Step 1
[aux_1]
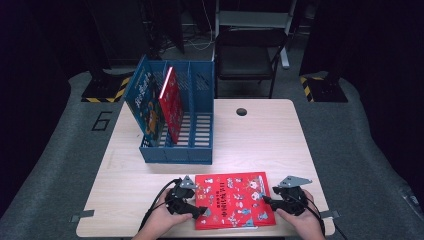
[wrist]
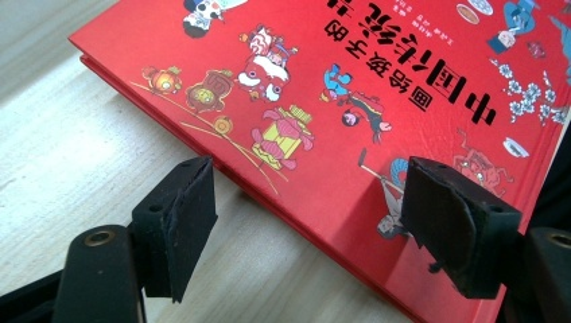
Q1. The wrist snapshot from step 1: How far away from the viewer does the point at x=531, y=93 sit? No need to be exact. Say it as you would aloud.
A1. Five inches.

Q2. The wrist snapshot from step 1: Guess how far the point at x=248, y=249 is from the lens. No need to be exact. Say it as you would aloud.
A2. Five inches.

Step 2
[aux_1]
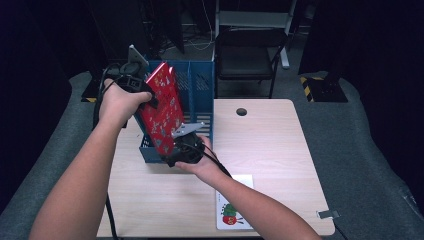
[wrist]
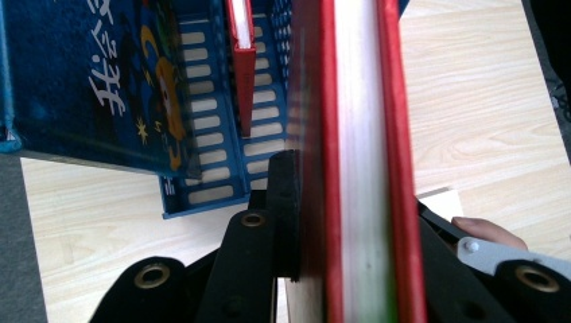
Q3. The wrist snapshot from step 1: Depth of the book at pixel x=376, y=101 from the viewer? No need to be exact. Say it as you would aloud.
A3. Five inches.

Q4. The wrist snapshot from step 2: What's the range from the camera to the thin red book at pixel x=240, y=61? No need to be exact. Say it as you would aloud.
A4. Six inches.

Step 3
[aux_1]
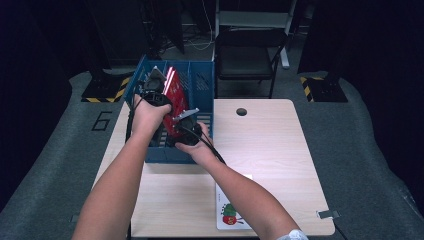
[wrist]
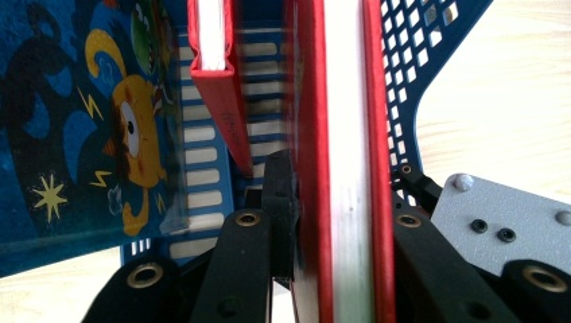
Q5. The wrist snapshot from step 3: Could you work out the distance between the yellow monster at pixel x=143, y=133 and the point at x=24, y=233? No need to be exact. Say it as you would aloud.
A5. Five inches.

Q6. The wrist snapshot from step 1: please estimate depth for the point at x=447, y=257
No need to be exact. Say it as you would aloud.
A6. Three inches.

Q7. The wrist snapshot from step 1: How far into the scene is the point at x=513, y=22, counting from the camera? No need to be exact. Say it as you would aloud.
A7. Six inches.

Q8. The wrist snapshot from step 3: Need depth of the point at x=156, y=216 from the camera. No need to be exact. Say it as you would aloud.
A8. Nine inches.

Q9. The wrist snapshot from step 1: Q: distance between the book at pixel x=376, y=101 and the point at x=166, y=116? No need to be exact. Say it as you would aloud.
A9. Three inches.

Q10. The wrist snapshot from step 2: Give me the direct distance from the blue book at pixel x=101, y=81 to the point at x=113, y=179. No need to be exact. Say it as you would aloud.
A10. Ten inches.

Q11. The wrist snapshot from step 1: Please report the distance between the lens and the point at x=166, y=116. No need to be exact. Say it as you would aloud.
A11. Three inches.

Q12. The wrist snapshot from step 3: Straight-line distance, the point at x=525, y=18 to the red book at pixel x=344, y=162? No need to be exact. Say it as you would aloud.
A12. Twenty-one inches.

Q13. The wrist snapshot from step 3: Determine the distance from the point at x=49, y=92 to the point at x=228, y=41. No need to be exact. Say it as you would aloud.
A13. Four inches.

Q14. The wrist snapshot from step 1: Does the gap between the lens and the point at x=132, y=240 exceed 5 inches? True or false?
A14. False.

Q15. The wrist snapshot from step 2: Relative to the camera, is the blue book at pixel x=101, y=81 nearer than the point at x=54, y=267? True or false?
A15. True.

